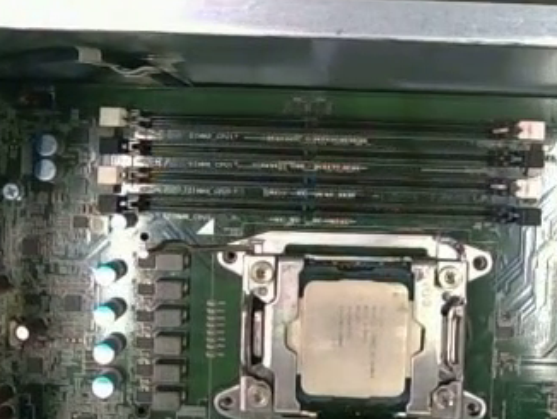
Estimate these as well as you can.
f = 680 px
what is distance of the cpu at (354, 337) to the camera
approx. 25.3 cm
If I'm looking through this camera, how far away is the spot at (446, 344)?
approx. 25.4 cm
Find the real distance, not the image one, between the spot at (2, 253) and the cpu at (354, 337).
approx. 13.8 cm
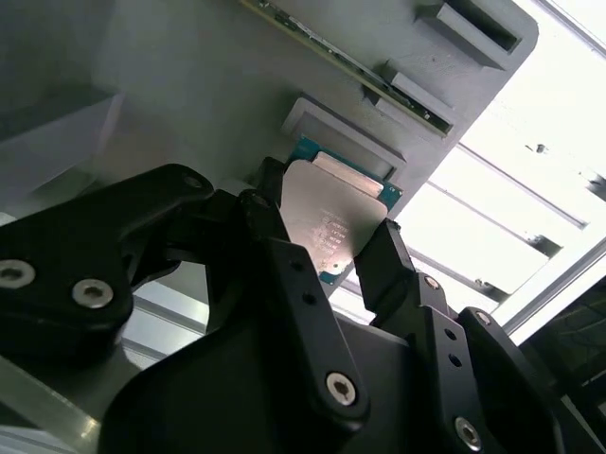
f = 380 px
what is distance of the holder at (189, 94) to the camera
approx. 16.6 cm
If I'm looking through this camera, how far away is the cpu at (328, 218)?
approx. 14.5 cm
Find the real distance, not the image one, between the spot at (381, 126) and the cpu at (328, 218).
approx. 5.6 cm
